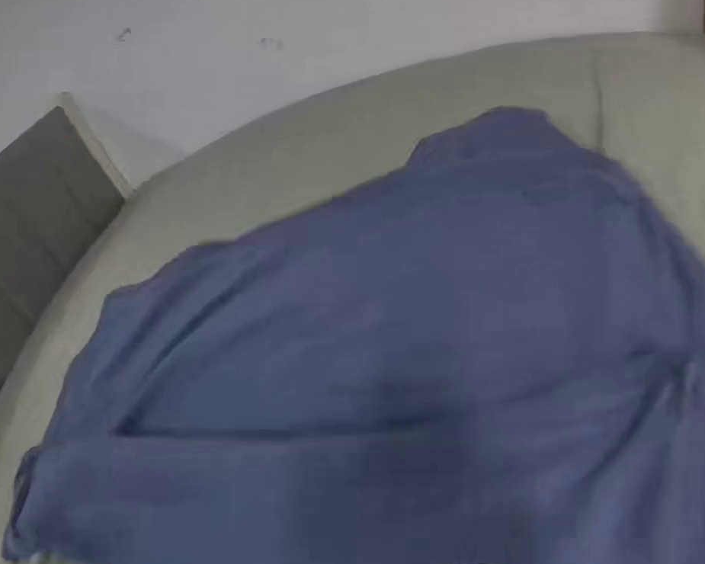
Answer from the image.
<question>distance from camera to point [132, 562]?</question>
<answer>24.7 cm</answer>
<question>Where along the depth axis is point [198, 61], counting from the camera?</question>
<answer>96.8 cm</answer>
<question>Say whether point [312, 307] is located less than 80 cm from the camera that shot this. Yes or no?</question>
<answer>yes</answer>
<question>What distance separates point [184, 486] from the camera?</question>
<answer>27.5 cm</answer>
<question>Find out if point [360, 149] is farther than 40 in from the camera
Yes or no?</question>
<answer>no</answer>
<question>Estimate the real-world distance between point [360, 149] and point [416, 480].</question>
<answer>46.0 cm</answer>
